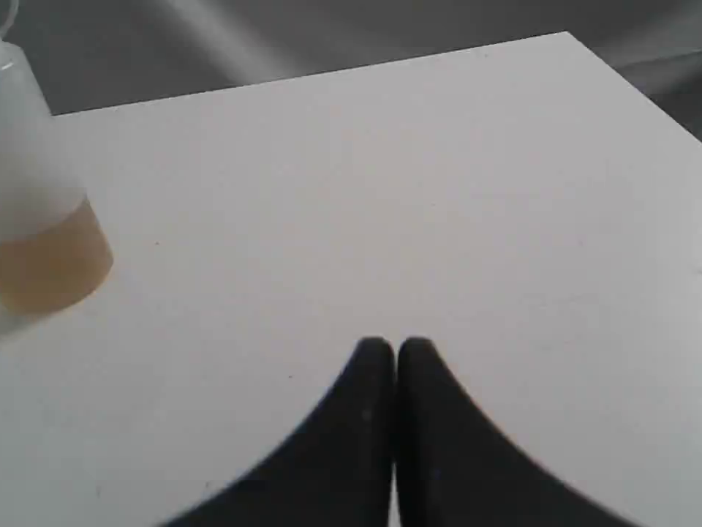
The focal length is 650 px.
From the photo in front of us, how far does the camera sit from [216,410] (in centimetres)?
33.7

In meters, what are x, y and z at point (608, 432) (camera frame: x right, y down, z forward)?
(0.120, 0.079, 0.302)

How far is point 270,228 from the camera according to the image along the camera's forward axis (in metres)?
0.461

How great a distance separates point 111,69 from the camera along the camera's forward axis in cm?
103.5

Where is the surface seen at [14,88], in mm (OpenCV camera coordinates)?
(-177, -92, 356)

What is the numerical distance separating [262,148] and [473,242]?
0.219 meters

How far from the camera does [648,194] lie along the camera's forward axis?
0.455m

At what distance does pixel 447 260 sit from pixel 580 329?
3.76 inches

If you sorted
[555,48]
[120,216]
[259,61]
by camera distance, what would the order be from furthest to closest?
1. [259,61]
2. [555,48]
3. [120,216]

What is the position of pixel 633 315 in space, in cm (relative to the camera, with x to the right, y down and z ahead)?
(15.9, 2.9, 36.1)

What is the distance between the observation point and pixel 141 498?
11.81 inches

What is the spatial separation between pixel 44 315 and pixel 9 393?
0.063m

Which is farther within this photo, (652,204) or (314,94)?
(314,94)

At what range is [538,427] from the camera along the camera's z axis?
308mm

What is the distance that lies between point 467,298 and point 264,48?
0.819 m

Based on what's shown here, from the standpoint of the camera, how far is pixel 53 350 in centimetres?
38.5

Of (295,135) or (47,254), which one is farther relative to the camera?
(295,135)

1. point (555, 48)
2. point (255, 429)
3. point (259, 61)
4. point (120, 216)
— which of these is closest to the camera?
point (255, 429)

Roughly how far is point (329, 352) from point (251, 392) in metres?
0.046

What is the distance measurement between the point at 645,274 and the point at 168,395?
0.922 ft

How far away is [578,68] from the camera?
0.635 m

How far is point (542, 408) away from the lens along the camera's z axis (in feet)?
1.037

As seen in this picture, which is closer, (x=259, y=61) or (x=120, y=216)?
(x=120, y=216)
